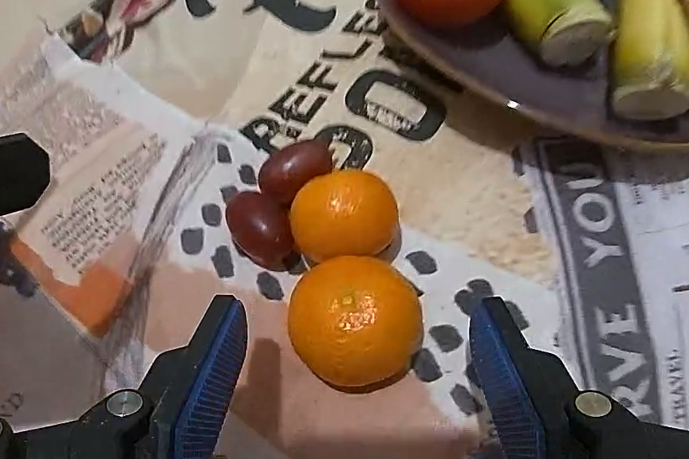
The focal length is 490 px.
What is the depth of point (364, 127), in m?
0.193
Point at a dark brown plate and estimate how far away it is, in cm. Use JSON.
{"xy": [482, 55], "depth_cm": 19.7}
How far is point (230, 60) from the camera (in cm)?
22.6
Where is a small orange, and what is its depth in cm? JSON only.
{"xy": [353, 310], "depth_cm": 12.4}
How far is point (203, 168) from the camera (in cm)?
18.6
